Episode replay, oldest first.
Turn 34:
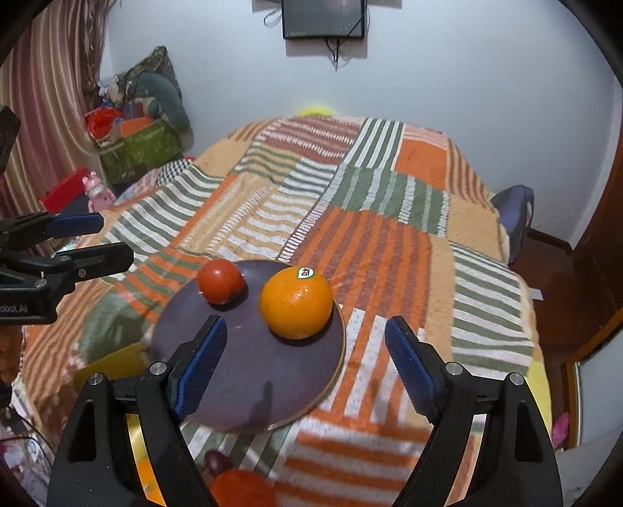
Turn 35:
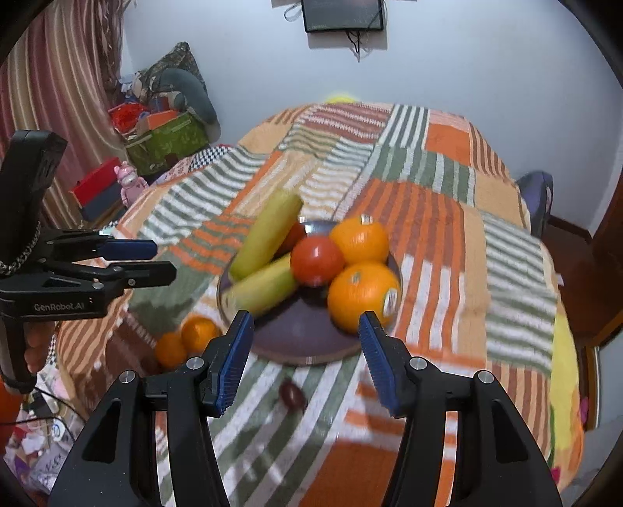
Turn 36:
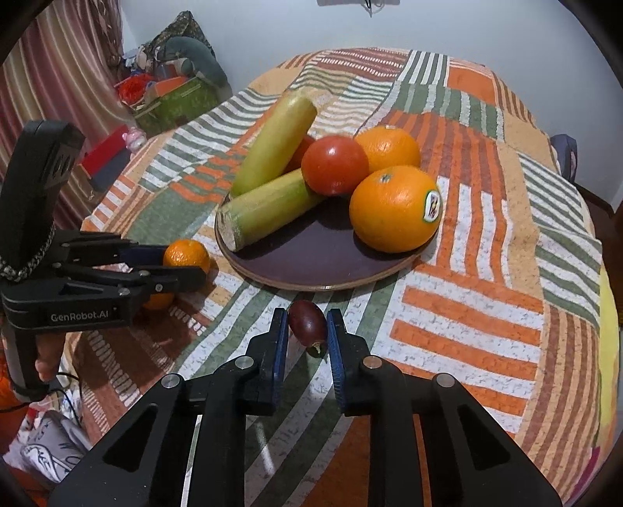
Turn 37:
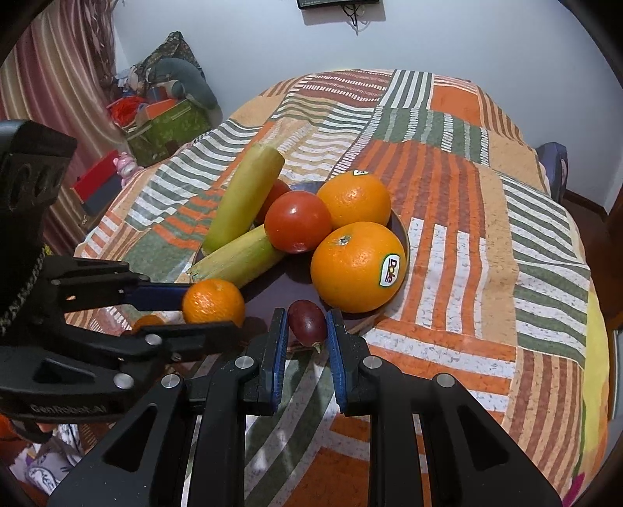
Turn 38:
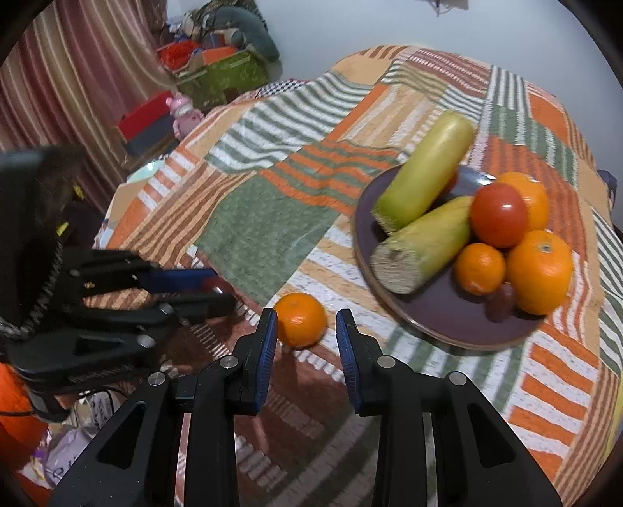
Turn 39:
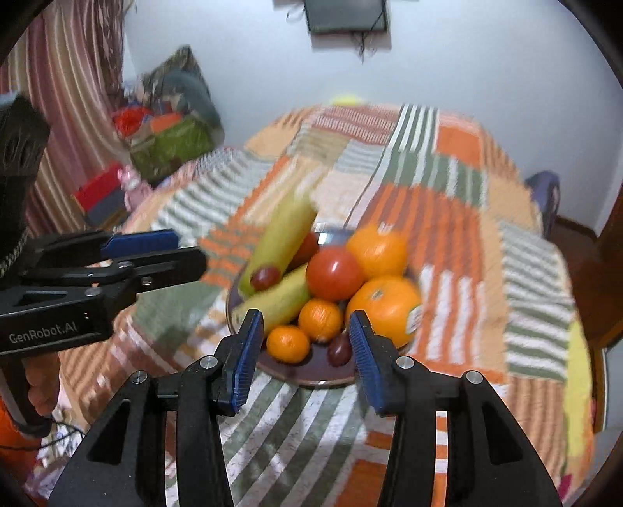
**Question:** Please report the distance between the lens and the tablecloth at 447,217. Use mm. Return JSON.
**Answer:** {"result_mm": 288}

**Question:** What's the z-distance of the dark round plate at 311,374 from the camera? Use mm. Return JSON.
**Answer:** {"result_mm": 171}

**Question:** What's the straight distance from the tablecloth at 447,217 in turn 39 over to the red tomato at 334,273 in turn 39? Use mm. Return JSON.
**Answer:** {"result_mm": 212}

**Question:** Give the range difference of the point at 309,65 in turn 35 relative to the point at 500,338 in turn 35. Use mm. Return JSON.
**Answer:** {"result_mm": 822}

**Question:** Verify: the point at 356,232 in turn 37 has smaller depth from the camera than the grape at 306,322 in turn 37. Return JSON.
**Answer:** {"result": false}

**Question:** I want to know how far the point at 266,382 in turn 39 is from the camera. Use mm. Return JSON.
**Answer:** {"result_mm": 181}

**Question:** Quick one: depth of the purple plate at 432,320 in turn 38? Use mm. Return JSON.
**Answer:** {"result_mm": 130}

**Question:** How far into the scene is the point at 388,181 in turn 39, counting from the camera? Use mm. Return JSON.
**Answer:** {"result_mm": 385}

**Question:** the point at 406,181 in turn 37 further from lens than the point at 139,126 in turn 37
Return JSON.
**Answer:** {"result": false}

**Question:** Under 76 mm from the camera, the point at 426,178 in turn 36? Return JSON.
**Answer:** {"result": false}

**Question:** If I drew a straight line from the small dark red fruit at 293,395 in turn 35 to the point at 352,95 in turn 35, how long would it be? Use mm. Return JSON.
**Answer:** {"result_mm": 1365}

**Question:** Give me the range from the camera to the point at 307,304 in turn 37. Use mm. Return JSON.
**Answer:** {"result_mm": 129}

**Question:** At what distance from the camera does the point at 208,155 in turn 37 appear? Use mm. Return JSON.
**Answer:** {"result_mm": 386}

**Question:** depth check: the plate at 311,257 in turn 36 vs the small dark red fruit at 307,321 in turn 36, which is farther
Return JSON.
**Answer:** {"result": "plate"}

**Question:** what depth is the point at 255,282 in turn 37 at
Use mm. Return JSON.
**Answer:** {"result_mm": 201}

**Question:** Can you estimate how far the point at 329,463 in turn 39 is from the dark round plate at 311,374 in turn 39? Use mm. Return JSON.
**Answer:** {"result_mm": 74}

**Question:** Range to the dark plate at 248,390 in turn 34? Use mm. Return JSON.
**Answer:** {"result_mm": 183}

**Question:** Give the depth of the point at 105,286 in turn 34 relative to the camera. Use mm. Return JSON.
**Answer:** {"result_mm": 258}

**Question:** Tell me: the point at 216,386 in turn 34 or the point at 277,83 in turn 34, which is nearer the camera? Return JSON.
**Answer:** {"result": "point at 216,386 in turn 34"}

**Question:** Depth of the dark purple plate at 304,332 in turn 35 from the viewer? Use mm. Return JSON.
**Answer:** {"result_mm": 214}

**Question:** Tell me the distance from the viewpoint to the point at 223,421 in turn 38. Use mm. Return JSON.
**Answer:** {"result_mm": 52}

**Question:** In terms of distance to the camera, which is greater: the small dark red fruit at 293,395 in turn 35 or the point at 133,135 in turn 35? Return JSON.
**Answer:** {"result": "point at 133,135 in turn 35"}

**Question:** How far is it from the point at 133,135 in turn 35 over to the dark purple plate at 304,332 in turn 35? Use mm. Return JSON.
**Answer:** {"result_mm": 1678}

